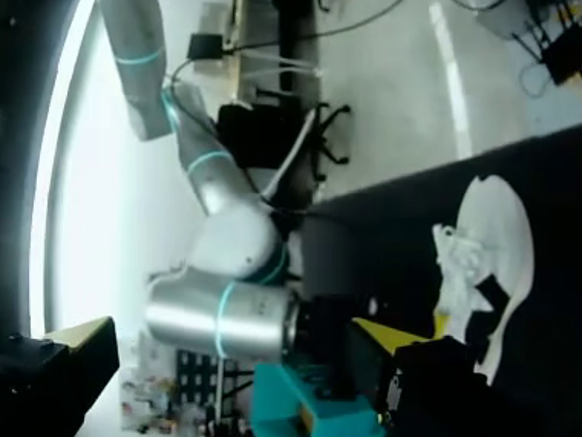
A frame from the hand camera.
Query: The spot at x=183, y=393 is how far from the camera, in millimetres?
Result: approximately 2593 mm
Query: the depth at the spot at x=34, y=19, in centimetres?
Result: approximately 217.4 cm
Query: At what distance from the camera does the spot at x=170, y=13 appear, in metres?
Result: approximately 3.082 m
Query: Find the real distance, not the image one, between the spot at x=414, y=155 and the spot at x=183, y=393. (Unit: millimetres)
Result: approximately 2728 mm
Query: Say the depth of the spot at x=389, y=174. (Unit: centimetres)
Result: approximately 181.8 cm
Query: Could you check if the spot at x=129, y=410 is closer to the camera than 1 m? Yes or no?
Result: no
